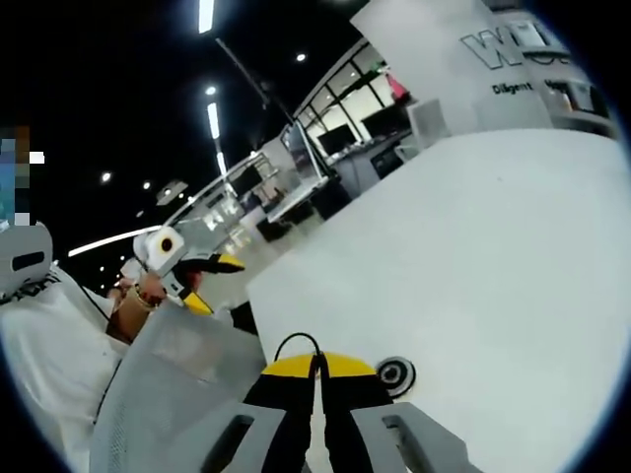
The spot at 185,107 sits 203.6cm from the camera.
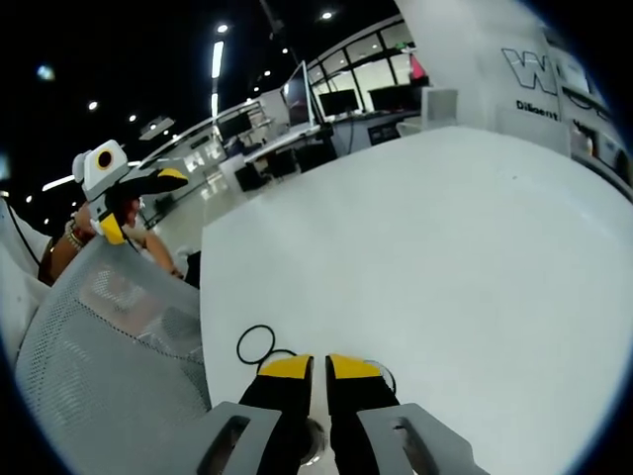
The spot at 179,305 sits 24.9cm from the camera.
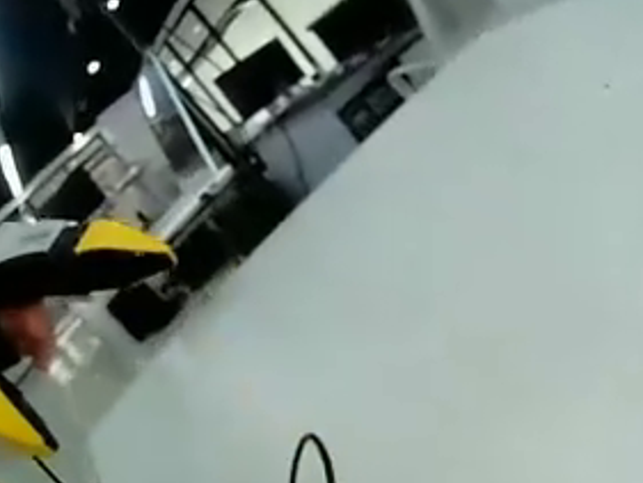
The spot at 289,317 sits 45.7cm from the camera.
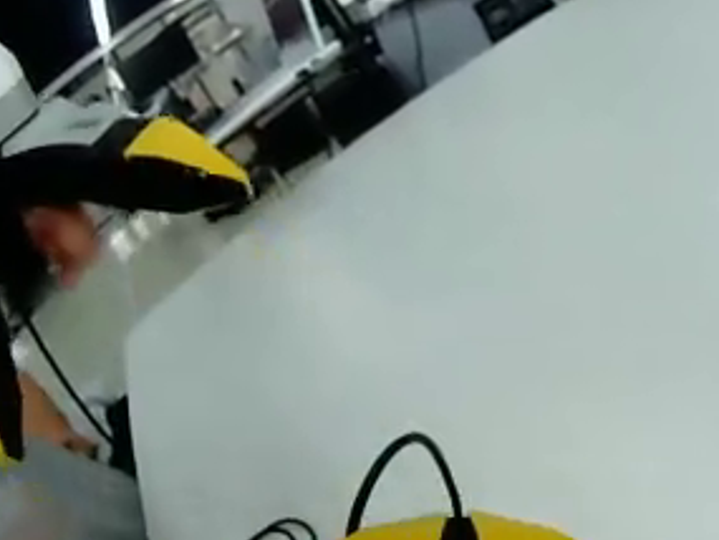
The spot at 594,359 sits 20.8cm from the camera.
